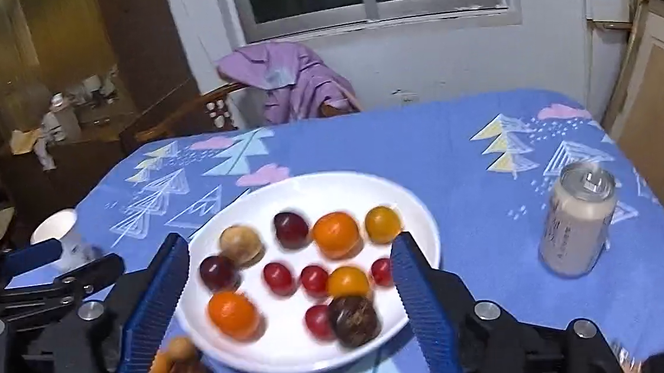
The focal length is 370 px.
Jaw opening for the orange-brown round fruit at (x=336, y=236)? Approximately 4.2 cm
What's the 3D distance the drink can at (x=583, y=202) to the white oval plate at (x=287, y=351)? Approximately 26.4 cm
